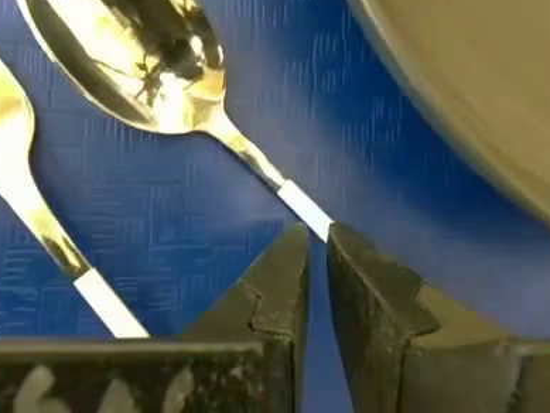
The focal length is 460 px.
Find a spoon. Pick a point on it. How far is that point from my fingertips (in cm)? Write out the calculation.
Where the fingertips would meet: at (319, 243), depth ≈ 11.0 cm
Spoon: at (113, 14), depth ≈ 9.8 cm
Ahead = object depth - fingertip depth = 9.8 - 11.0 = -1.2 cm
Right of the fingertips ≈ -4.5 cm
Down from the fingertips ≈ -5.1 cm
Distance = √(ahead² + right² + down²) = √((-1.2)² + (-4.5)² + (-5.1)²) = 6.9 cm
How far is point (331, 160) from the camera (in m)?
0.11
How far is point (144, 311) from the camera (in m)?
0.10
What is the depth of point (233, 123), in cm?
10.7
